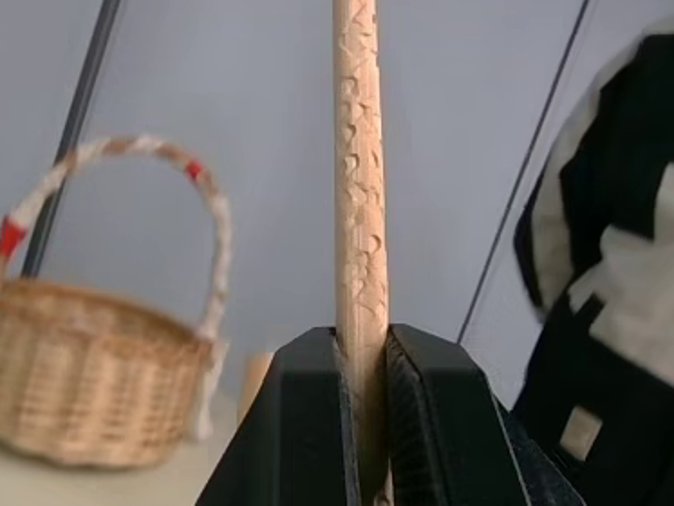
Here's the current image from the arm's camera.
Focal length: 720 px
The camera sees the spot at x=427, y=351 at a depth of 83 millimeters.
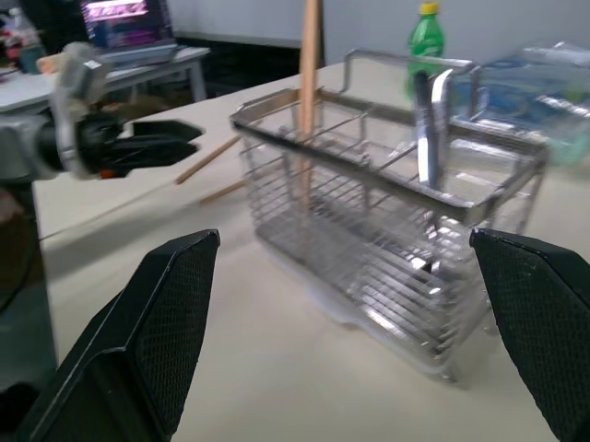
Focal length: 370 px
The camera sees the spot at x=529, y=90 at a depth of 454 millimeters.
